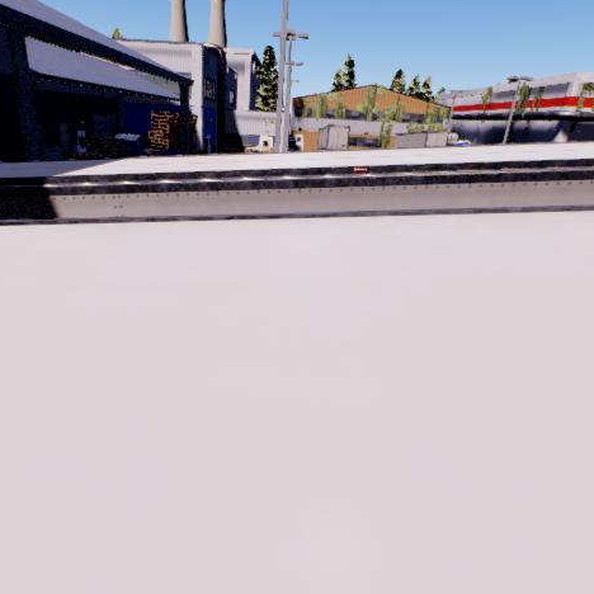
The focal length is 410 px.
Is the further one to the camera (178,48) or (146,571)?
(178,48)

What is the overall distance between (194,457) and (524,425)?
622mm

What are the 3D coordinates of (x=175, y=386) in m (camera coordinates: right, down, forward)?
(-0.28, 0.20, 0.92)

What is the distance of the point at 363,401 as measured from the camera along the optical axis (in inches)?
34.6

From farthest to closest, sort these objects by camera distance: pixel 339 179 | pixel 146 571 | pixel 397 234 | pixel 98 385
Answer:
pixel 339 179 → pixel 397 234 → pixel 98 385 → pixel 146 571

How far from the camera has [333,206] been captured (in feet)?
15.6

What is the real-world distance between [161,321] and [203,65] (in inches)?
1588

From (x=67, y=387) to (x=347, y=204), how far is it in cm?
420

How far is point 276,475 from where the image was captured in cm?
70

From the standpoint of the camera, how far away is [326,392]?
91 cm

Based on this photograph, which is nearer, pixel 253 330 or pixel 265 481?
pixel 265 481

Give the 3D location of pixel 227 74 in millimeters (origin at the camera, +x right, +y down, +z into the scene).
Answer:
(-8675, -27781, 48612)

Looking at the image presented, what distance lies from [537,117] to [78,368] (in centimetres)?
6144

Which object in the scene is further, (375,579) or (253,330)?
(253,330)

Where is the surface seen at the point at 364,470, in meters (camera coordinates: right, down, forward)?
(0.11, 0.29, 0.72)

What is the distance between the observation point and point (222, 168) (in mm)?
5056

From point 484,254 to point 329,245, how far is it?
65 cm

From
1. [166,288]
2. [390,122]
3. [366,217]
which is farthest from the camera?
[390,122]

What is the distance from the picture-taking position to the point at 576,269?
1581mm

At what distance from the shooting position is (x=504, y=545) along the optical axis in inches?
23.7

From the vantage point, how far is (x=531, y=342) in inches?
43.4

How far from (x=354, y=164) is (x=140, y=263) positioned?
3873 millimetres

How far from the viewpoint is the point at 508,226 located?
217cm
